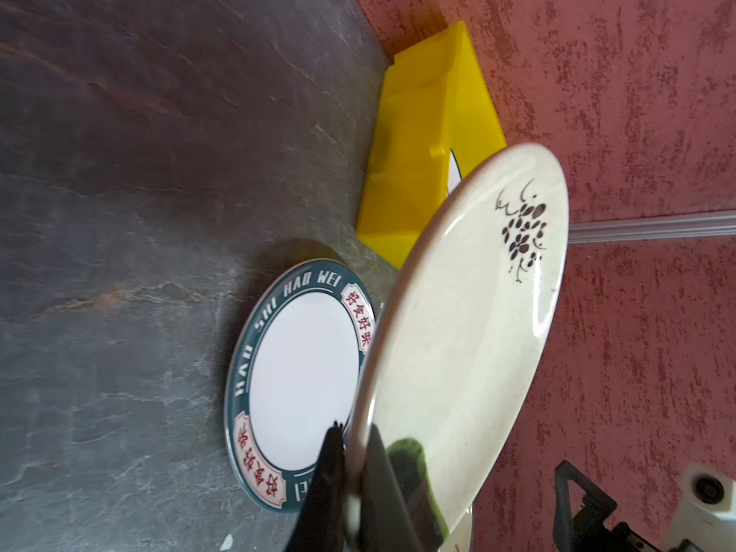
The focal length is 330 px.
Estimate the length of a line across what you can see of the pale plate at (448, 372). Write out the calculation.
Real size ≈ 13.2 cm
Edge pixels: (407, 483), (532, 144)
Apparent size = sqrt((532 - 407)^2 + (483 - 144)^2) = 361 px
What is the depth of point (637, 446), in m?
0.61
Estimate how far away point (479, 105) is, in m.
0.44
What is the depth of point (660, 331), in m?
0.64
